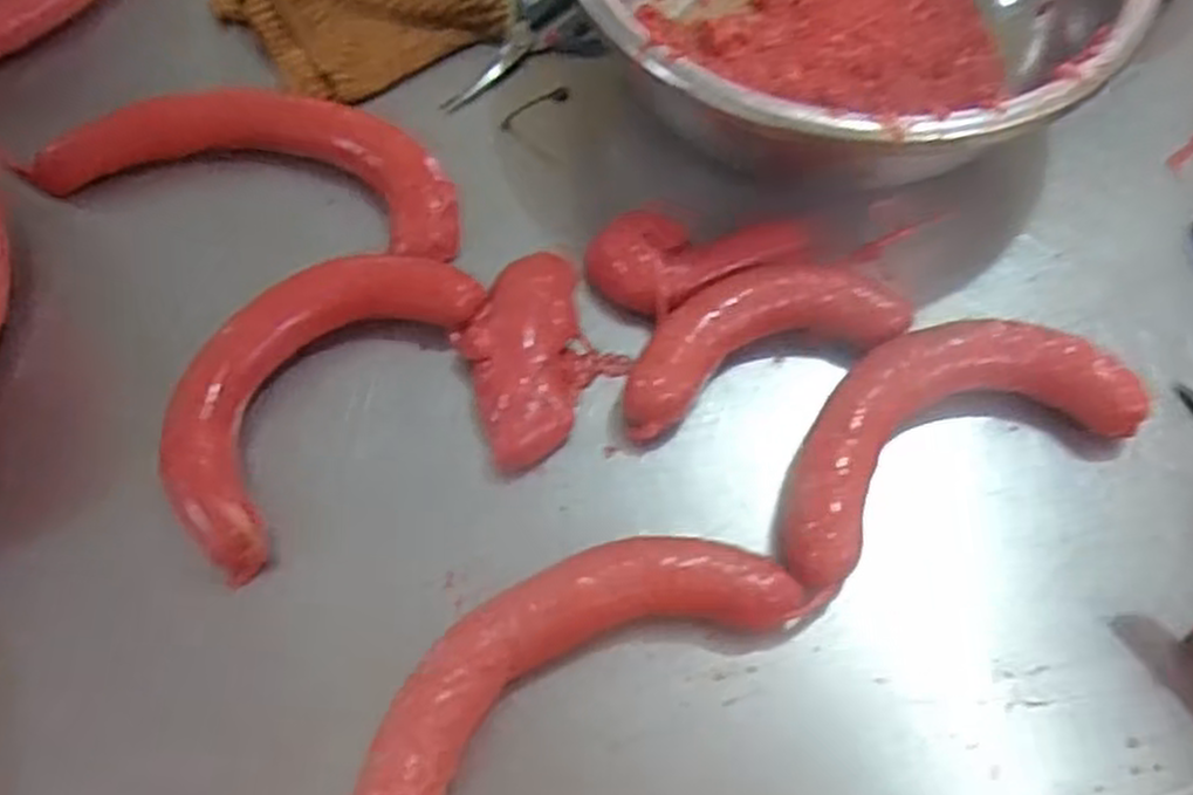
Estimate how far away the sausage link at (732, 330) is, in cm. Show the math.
Edge pixels: (622, 425), (906, 303)
Actual size ~ 18.1 cm
Apparent size = sqrt((906 - 622)**2 + (425 - 303)**2) = 309 px
Focal length ~ 920 px
Depth = focal length * actual size / apparent size = 920 * 18.1 / 309 = 53.9 cm
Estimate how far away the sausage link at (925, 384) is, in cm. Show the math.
Edge pixels: (775, 556), (1133, 372)
Actual size ~ 22.3 cm
Apparent size = sqrt((1133 - 775)**2 + (556 - 372)**2) = 403 px
Depth = focal length * actual size / apparent size = 920 * 22.3 / 403 = 50.9 cm
